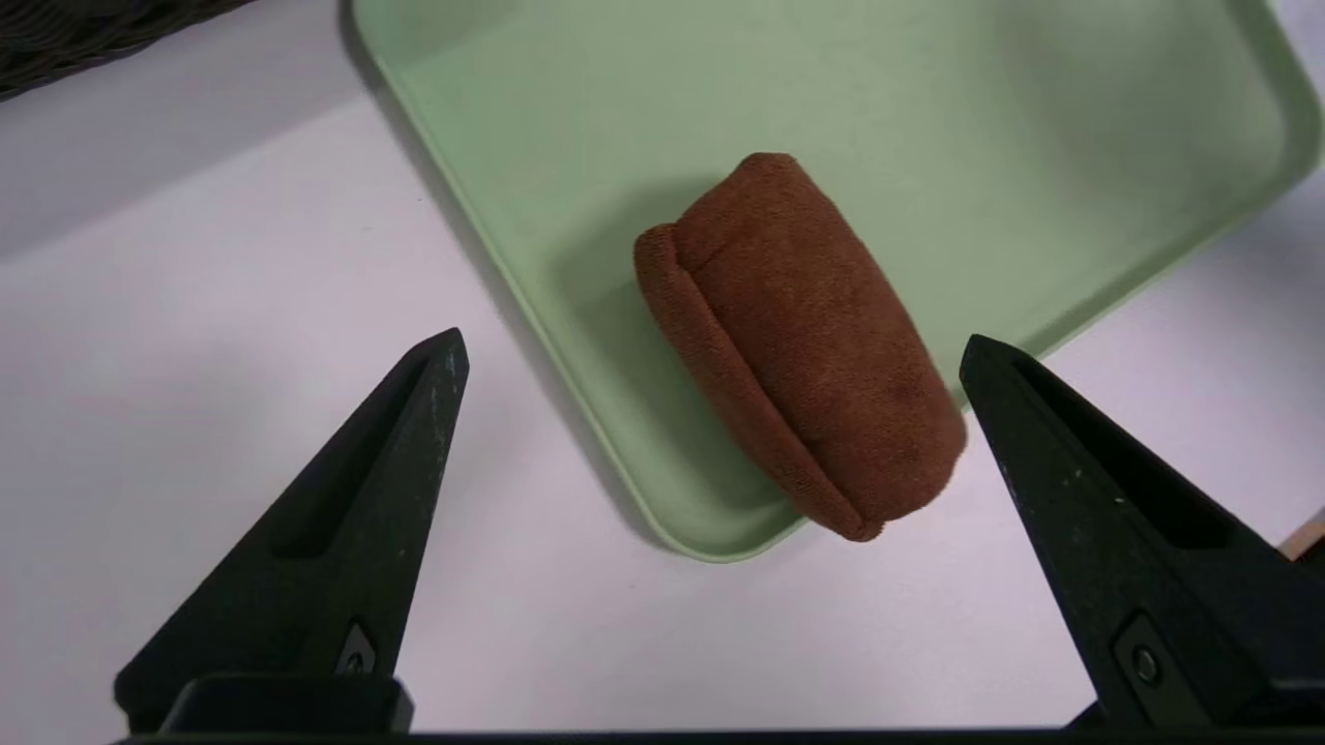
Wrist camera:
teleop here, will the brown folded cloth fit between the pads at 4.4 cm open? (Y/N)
N.

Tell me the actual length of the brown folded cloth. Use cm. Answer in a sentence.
The longest measurement of the brown folded cloth is around 12.0 cm.

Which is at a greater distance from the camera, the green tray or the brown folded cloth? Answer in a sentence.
Of the green tray and the brown folded cloth, the one sitting further away is the green tray.

